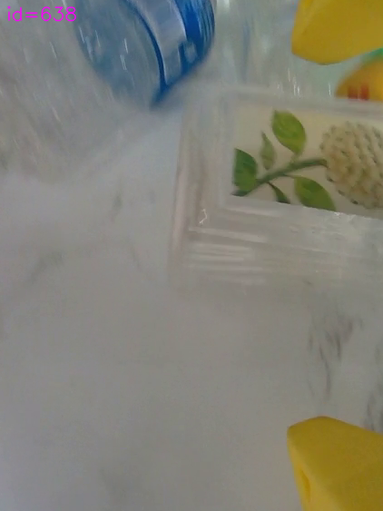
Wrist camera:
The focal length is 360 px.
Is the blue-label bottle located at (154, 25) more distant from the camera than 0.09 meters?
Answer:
yes
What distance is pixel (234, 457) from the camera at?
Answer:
0.11 meters
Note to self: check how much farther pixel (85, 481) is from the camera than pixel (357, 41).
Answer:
0.03 meters
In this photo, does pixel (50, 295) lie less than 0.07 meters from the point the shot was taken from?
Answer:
no
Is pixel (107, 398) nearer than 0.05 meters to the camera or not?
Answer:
no
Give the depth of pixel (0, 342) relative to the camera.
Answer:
0.14 meters
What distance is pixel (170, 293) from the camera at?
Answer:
0.14 meters
